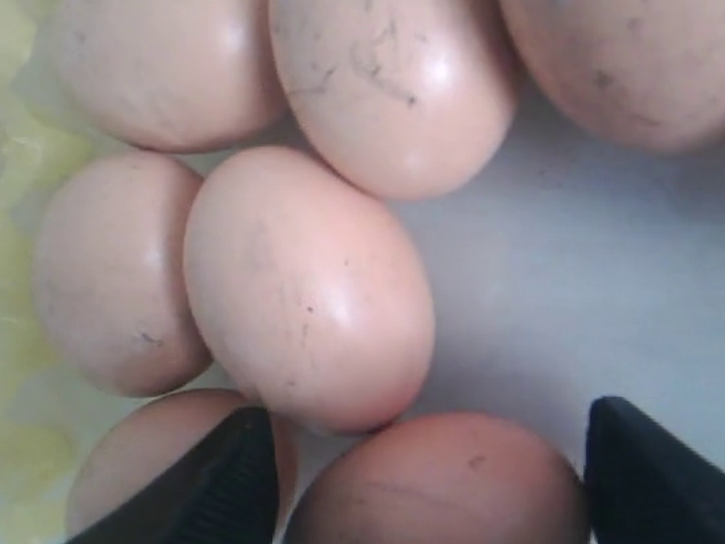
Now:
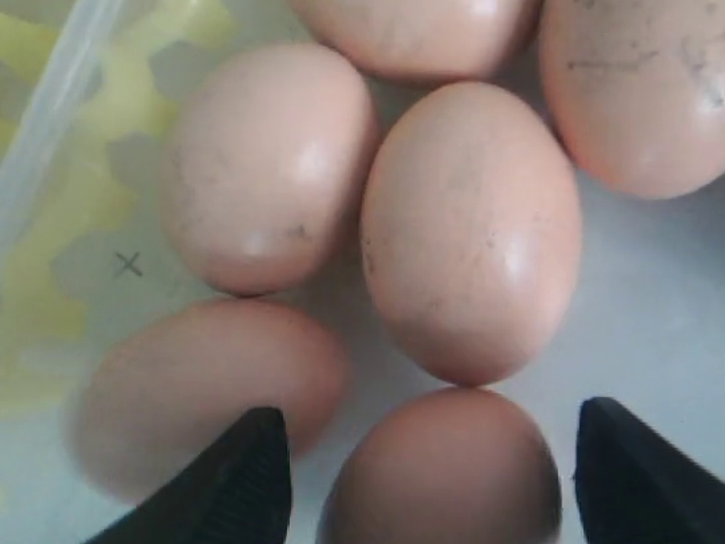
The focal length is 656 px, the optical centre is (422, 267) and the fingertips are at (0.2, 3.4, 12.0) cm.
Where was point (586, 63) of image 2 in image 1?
[294, 92]
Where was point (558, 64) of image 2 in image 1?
[288, 96]
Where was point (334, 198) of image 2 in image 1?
[167, 298]
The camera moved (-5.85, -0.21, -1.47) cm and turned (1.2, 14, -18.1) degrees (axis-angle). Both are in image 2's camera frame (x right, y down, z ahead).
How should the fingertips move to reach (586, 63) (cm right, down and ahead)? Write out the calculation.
Same point in image 1: (294, 92)
Lens distortion: small
Corrected for the turn = (294, 92) rotated by (-1.2, -14, 18.1) degrees = (185, 36)
Parallax in x = 185 - 586 = -401 px
Pixels from centre = 185 - 422 = -237 px
Depth = (focal length · move right - pixels from centre · move ahead) / parallax = (656 · (-5.85) - (-237) · (-1.47)) / (-401) = (-3837.6 - 348.39) / (-401) = -4185.99 / (-401) = 10.4 cm
Right of the camera = (x - centre x) · depth / focal length = (586 - 422) · 10.4 / 656 = 2.6 cm
Down from the camera = (y - centre y) · depth / focal length = (63 - 267) · 10.4 / 656 = -3.2 cm
From the fingertips = (right, down, depth) - fingertips = (2.6, -3.2, 10.4) - (0.2, 3.4, 12.0) = (2.4, -6.6, -1.6) cm
Between the fingers? no
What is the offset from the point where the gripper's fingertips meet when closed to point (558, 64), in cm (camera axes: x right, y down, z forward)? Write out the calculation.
Same point in image 1: (288, 96)
Lens distortion: small
Corrected for the turn = (288, 96) rotated by (-1.2, -14, 18.1) degrees = (177, 37)
Parallax in x = 177 - 558 = -381 px
Pixels from centre = 177 - 422 = -245 px
Depth = (focal length · move right - pixels from centre · move ahead) / parallax = (656 · (-5.85) - (-245) · (-1.47)) / (-381) = (-3837.6 - 360.15) / (-381) = -4197.75 / (-381) = 11.0 cm
Right of the camera = (x - centre x) · depth / focal length = (558 - 422) · 11.0 / 656 = 2.3 cm
Down from the camera = (y - centre y) · depth / focal length = (64 - 267) · 11.0 / 656 = -3.4 cm
From the fingertips = (right, down, depth) - fingertips = (2.3, -3.4, 11.0) - (0.2, 3.4, 12.0) = (2.1, -6.8, -1.0) cm
Between the fingers? no
